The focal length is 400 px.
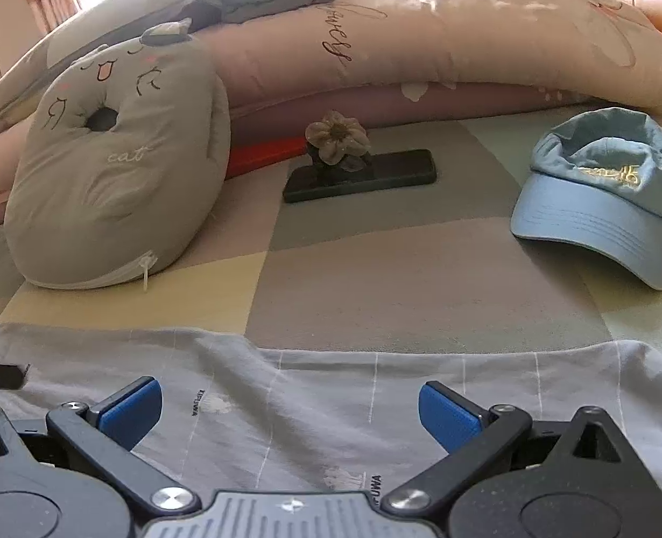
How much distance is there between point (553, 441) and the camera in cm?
7.9

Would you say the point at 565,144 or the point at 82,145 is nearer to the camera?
the point at 565,144

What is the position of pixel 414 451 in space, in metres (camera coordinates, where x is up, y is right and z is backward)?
(-0.089, 0.043, -0.181)

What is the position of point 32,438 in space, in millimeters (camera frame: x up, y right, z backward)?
(-38, -67, -67)

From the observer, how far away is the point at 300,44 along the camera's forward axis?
17.43 inches

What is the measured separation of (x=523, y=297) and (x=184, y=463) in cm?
23.4

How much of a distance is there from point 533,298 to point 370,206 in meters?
0.18

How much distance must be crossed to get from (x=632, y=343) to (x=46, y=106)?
661mm

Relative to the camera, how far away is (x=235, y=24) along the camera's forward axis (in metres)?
0.48

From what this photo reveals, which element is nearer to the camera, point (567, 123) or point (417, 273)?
point (417, 273)

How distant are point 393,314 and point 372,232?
0.322 ft

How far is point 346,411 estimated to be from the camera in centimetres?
20.7

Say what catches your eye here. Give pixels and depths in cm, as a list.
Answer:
- grey cat-face cushion [118, 173]: 34.6 cm
- checked bedspread [387, 276]: 28.8 cm
- light blue cap [602, 195]: 25.7 cm
- light grey garment [333, 394]: 21.8 cm
- black phone [360, 176]: 39.8 cm

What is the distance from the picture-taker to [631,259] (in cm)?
22.1

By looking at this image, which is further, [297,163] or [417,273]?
[297,163]

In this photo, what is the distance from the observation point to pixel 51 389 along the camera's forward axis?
254 mm

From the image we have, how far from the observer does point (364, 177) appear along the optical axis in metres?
0.40

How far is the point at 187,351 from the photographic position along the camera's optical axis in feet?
0.87
